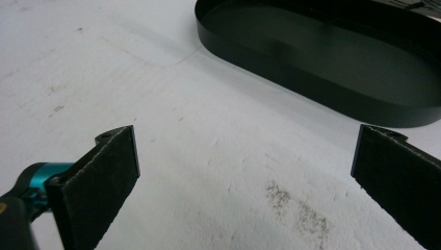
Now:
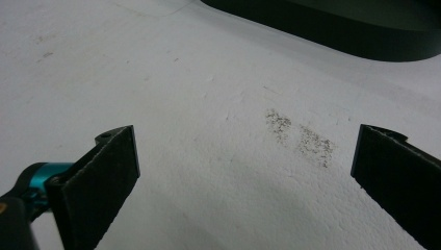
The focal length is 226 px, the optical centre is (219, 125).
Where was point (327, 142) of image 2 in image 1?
[324, 220]
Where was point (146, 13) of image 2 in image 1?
[152, 61]
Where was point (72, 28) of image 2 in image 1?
[81, 77]
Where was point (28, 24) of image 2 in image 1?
[41, 72]
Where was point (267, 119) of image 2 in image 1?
[268, 192]
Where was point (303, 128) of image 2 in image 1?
[301, 204]
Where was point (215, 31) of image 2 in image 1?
[220, 86]
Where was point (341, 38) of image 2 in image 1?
[342, 102]
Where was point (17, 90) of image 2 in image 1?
[30, 149]
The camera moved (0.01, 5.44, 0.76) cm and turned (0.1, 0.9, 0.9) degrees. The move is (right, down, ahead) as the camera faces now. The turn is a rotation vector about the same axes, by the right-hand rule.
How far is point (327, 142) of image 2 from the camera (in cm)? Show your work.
In image 1: (324, 220)
Lens distortion: small
Corrected for the turn = (324, 220) rotated by (-0.1, -0.9, -0.9) degrees = (321, 218)
Disparity in y = 218 − 142 = 76 px
Pixels from centre = 218 − 125 = 93 px
Depth = (focal length × move down − pixels from centre × move ahead) ÷ disparity = (226 × 5.44 − 93 × 0.76) ÷ 76 = (1229.44 − 70.68) ÷ 76 = 1158.76 ÷ 76 = 15.2 cm
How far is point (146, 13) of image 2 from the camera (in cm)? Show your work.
In image 1: (152, 61)
Lens distortion: small
Corrected for the turn = (152, 61) rotated by (-0.1, -0.9, -0.9) degrees = (147, 62)
Disparity in y = 62 − 13 = 49 px
Pixels from centre = 62 − 125 = -63 px
Depth = (focal length × move down − pixels from centre × move ahead) ÷ disparity = (226 × 5.44 − (-63) × 0.76) ÷ 49 = (1229.44 − (-47.88)) ÷ 49 = 1277.32 ÷ 49 = 26.1 cm
